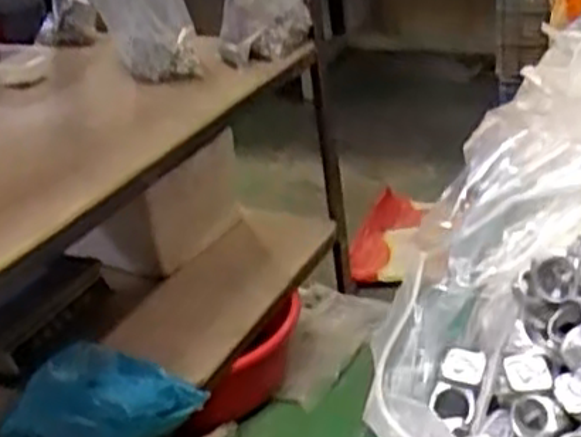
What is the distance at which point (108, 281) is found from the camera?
1.734 metres

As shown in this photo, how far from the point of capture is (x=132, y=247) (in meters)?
1.744

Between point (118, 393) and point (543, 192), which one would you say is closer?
point (543, 192)

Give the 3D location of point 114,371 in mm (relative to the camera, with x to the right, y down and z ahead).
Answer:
(-260, 225, 1306)

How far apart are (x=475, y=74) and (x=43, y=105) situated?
1.358 metres

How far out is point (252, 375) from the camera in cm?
163.7

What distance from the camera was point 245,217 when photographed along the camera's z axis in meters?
1.846

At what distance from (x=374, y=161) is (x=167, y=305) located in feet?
3.200

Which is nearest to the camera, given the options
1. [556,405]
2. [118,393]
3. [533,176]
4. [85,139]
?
[556,405]

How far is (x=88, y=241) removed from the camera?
1755mm

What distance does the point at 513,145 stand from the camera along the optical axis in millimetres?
492

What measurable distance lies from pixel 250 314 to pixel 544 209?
1.162 metres

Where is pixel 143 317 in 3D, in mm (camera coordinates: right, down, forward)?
(-265, 179, 1607)

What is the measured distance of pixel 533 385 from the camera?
1.341ft

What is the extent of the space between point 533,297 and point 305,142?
2.157 metres

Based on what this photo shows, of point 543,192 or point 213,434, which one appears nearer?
point 543,192

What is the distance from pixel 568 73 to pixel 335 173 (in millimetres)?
1207

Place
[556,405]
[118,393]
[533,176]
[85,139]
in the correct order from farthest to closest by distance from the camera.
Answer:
[85,139] → [118,393] → [533,176] → [556,405]

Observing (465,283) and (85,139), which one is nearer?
(465,283)

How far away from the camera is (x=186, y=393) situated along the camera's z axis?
4.234 ft

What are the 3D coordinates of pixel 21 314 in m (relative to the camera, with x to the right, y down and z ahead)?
(-0.478, 0.172, 1.592)

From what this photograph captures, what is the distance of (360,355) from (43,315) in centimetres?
58.1

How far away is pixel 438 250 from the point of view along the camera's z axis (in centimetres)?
49.4
